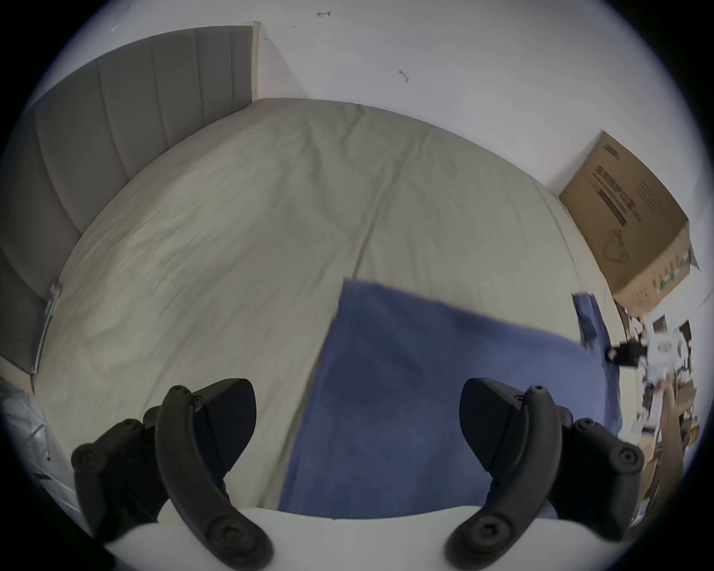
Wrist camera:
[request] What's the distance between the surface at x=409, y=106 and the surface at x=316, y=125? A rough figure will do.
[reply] Approximately 46 centimetres
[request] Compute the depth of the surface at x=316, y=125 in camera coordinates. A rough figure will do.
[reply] Approximately 41 centimetres
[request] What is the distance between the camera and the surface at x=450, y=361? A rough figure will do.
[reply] Approximately 18 centimetres
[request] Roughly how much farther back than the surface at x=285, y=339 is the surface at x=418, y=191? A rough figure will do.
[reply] Approximately 15 centimetres
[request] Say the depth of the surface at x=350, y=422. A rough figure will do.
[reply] Approximately 14 centimetres
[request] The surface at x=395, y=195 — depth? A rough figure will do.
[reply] Approximately 29 centimetres
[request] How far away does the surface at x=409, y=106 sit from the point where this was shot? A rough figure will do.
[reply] Approximately 60 centimetres
